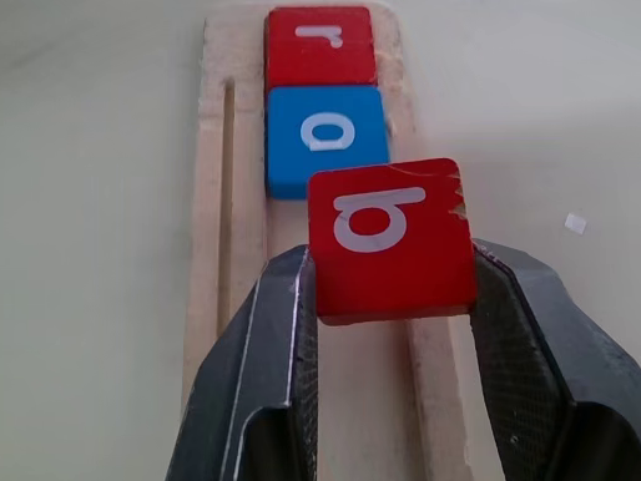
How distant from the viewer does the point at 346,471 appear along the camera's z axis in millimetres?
103

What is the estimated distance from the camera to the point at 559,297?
2.76 inches

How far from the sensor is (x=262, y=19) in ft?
0.515

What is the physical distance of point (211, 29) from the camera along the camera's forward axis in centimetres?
15.2

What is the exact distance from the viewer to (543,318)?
6.7cm

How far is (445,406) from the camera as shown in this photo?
0.107 m

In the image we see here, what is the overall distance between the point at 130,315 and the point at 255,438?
67 millimetres

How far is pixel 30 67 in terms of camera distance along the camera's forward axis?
0.488 ft

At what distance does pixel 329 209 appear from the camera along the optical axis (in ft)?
0.326

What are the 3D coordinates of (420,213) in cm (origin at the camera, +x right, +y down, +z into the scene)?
(1.9, -0.5, 9.6)

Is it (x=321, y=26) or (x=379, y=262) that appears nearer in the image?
(x=379, y=262)

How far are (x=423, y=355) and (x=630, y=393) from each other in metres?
0.057

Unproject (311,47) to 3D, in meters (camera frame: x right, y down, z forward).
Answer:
(-0.003, -0.059, 0.149)

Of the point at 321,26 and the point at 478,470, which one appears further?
the point at 321,26

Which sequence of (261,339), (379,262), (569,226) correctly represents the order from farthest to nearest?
1. (569,226)
2. (379,262)
3. (261,339)

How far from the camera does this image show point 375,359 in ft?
0.372

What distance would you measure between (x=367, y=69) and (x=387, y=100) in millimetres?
11

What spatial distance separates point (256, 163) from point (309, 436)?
8.4cm

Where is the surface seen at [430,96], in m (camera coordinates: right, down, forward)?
(0.033, -0.044, 0.148)

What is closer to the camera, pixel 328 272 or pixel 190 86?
pixel 328 272

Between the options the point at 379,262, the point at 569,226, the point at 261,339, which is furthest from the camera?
the point at 569,226

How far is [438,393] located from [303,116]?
8.0 cm

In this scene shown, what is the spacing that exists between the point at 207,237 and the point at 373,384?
5.3 centimetres
